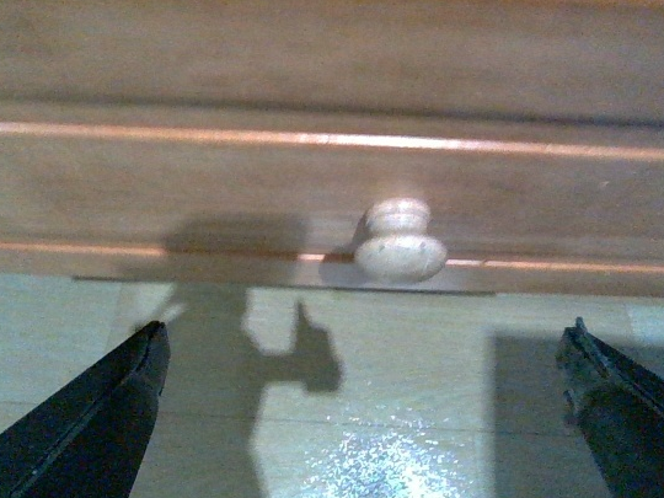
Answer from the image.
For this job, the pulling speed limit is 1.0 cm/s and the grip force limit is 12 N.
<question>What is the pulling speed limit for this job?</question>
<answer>1.0 cm/s</answer>
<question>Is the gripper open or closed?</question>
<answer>Open</answer>
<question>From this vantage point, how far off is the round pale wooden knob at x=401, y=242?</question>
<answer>119 mm</answer>
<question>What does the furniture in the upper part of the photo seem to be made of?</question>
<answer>It seems to be made of brown wood.</answer>
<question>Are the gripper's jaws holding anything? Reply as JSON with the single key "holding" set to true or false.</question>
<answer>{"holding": false}</answer>
